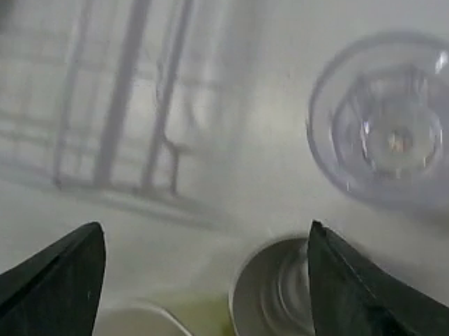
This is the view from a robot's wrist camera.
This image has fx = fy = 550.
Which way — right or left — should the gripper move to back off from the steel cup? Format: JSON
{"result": "left"}

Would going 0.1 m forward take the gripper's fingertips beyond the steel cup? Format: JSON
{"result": true}

